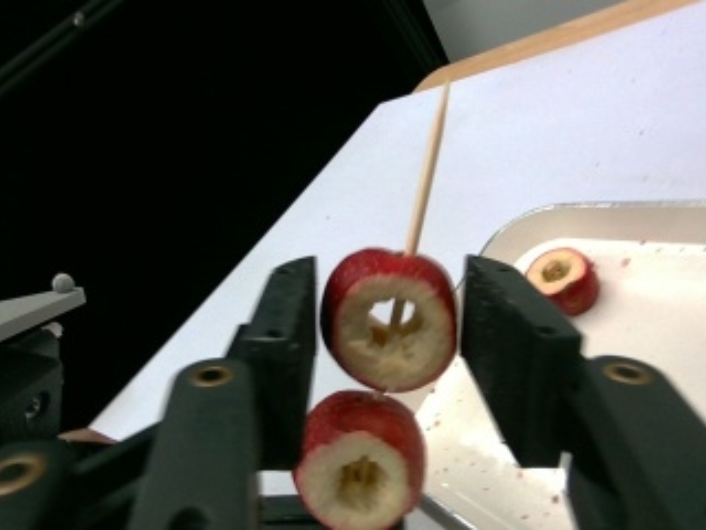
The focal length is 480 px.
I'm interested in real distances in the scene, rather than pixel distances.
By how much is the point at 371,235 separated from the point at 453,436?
205 millimetres

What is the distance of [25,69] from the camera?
3.009ft

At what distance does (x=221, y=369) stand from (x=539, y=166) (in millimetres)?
284

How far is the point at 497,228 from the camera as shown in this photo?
28.8 cm

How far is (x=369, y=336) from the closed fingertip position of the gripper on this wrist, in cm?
3.2

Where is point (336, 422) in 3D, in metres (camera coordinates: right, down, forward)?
(-0.003, 0.031, 0.094)

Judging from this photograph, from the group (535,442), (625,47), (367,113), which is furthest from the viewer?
(367,113)

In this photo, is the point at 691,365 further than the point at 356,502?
Yes

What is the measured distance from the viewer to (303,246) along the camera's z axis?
447 millimetres

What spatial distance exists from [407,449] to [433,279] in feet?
0.131

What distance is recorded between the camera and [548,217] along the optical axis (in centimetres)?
24.2

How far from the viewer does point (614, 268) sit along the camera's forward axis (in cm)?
21.1

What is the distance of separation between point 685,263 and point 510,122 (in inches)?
8.13

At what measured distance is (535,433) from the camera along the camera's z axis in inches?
2.80

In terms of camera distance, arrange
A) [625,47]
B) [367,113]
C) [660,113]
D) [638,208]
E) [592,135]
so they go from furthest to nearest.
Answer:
[367,113] > [625,47] > [592,135] > [660,113] > [638,208]

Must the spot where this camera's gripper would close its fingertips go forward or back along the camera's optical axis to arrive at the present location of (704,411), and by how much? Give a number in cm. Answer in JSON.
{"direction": "forward", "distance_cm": 3.9}

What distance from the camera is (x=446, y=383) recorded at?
225 mm

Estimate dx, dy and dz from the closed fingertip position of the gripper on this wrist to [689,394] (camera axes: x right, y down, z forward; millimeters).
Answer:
(103, 36, 45)

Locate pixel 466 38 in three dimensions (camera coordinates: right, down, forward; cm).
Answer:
(39.7, -79.1, 167.2)

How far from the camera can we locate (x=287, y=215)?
534 mm

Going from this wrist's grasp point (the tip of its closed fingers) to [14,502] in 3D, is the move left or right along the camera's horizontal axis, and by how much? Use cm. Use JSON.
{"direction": "left", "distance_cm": 4.3}

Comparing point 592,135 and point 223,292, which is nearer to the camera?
point 592,135

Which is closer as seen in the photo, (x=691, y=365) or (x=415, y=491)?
(x=415, y=491)

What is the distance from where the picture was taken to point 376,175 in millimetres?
456

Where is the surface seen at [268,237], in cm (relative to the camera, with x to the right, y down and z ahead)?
(-9.3, -3.0, 52.6)

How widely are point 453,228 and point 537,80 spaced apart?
0.168 metres
